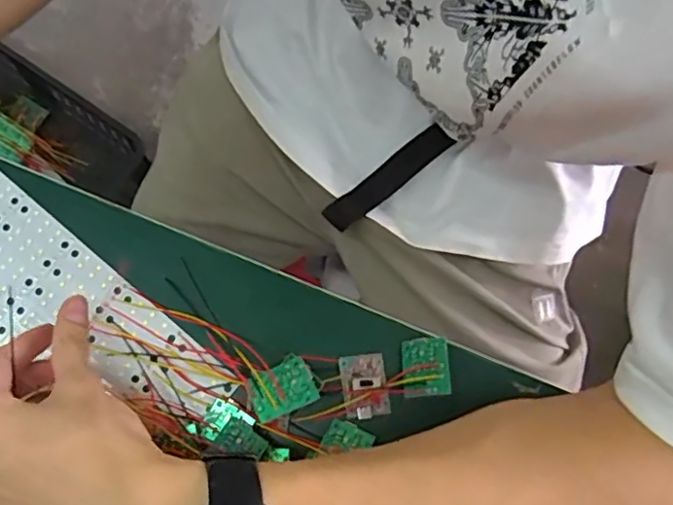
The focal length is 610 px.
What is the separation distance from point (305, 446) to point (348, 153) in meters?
0.26

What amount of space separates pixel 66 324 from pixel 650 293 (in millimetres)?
287

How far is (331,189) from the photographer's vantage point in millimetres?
522

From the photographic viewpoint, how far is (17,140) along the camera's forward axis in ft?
3.70

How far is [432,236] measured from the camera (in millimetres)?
510

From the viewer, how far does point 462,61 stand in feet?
1.25

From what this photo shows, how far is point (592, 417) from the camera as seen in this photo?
11.92 inches

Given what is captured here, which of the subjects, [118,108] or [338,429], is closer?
[338,429]

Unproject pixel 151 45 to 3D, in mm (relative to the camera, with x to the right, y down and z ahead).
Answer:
(-392, -436, 1264)

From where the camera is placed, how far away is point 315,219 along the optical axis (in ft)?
1.81

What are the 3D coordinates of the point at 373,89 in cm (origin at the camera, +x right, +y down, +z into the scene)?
(2.9, -13.2, 50.5)

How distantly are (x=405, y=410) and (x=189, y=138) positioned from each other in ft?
1.17

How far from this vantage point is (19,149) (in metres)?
1.13

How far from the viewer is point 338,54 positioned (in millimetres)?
503

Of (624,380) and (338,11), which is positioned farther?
(338,11)

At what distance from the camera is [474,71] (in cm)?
37.2

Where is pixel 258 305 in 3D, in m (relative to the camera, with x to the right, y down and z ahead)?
(-0.050, 0.033, 0.376)

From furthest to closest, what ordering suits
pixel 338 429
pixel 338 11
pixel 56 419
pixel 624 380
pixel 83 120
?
pixel 83 120 → pixel 338 11 → pixel 338 429 → pixel 624 380 → pixel 56 419

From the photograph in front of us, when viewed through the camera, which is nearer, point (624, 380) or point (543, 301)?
point (624, 380)

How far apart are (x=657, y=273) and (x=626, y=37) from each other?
103 millimetres

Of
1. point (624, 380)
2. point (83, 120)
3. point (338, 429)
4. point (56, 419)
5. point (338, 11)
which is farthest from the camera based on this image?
point (83, 120)

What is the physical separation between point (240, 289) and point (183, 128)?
0.28 metres

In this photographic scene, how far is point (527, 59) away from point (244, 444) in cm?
25.1
